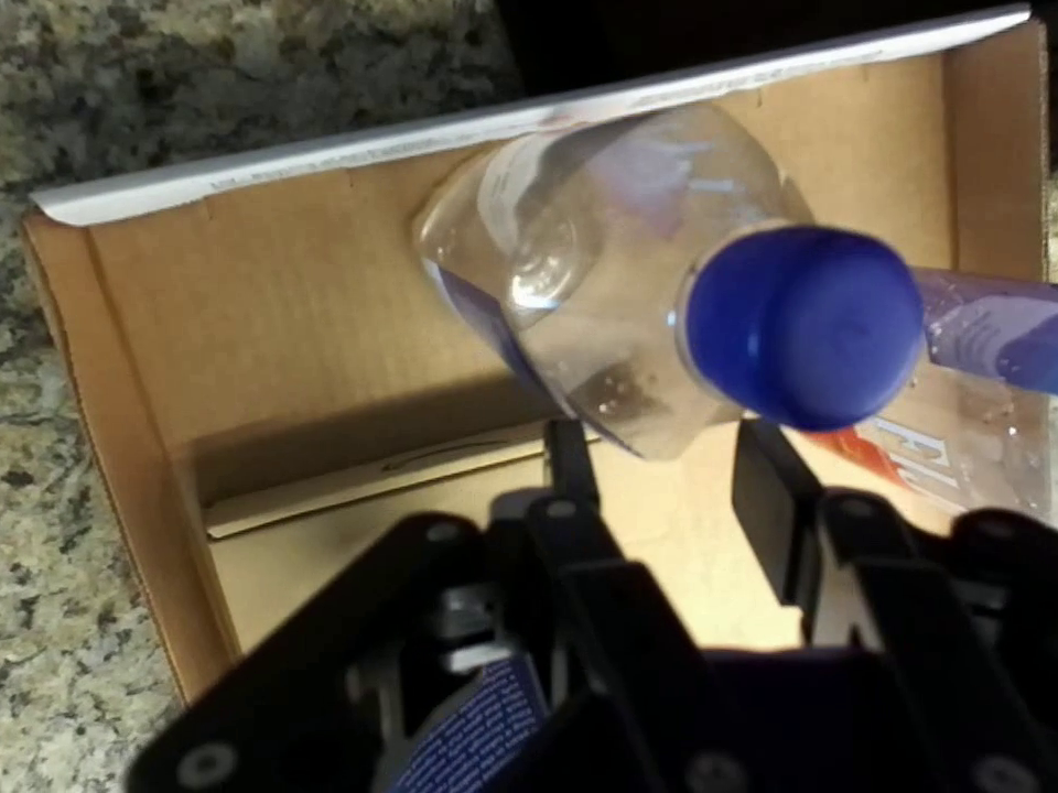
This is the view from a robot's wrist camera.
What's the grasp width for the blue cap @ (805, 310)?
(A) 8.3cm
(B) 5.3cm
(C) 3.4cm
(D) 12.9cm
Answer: C
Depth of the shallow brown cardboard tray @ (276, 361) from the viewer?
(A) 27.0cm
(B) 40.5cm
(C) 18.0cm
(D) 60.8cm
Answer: A
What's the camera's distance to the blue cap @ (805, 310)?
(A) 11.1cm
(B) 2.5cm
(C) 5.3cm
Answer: A
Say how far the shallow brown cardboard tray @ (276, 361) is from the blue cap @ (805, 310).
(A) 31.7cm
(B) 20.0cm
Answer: B
